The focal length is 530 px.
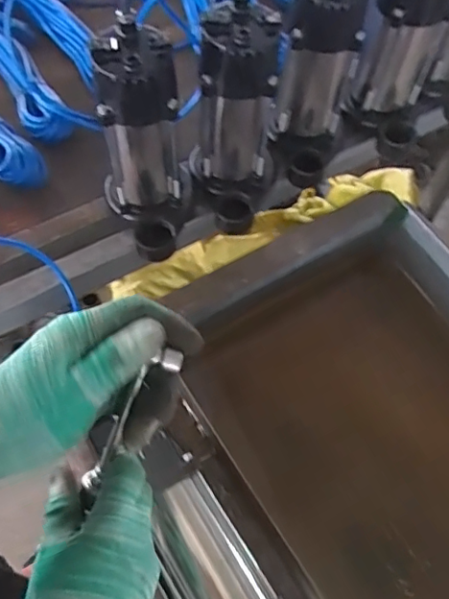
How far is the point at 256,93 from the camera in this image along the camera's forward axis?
617 mm

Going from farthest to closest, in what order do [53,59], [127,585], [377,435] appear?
[53,59], [377,435], [127,585]

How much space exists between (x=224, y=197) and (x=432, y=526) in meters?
0.558

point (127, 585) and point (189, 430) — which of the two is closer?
point (127, 585)

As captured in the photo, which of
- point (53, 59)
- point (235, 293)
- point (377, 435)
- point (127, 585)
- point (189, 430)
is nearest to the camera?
point (127, 585)

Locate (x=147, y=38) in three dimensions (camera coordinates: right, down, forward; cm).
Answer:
(-8.0, -26.6, 56.8)

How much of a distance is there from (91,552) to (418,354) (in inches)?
23.84

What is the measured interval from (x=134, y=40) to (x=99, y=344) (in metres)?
0.417

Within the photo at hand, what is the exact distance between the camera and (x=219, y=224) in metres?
0.711

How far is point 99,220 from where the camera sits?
74.0 centimetres

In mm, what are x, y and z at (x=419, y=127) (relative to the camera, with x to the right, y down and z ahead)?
(305, -268, 865)

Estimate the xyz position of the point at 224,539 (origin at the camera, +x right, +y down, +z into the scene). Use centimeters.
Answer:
(0.0, 22.5, 48.4)

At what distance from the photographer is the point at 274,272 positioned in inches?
29.15

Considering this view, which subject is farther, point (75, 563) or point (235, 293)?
point (235, 293)

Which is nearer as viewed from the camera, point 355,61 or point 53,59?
point 355,61

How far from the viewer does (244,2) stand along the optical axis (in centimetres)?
59.4

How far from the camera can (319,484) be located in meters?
0.798

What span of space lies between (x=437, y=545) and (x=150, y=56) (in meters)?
0.738

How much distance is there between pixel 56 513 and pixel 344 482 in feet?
1.798

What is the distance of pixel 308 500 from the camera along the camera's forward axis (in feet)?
2.602

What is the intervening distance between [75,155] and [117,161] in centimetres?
16.4

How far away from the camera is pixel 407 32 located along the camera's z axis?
72.3 cm

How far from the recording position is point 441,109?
87.5cm
